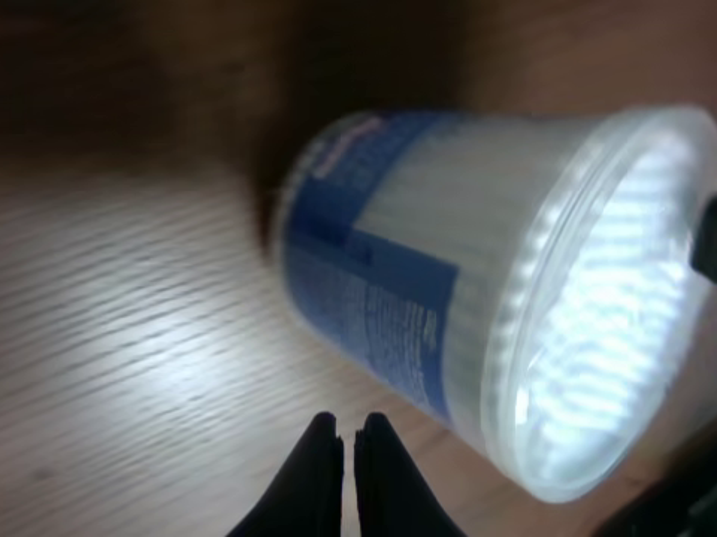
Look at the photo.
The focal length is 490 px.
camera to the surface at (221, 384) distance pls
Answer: 15.8 cm.
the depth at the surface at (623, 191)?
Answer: 8.2 cm.
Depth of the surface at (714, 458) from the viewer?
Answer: 39.7 cm.
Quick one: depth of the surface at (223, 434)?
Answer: 16.6 cm.
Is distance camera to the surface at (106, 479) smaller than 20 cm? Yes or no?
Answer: Yes.
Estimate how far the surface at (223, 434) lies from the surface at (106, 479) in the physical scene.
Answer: 3.8 cm.
